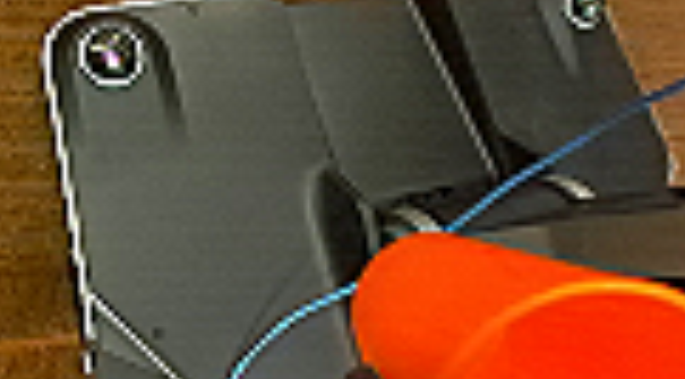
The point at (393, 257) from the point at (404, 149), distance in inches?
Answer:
14.8 inches
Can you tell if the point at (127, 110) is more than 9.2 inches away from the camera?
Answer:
yes
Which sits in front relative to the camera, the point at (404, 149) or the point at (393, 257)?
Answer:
the point at (393, 257)
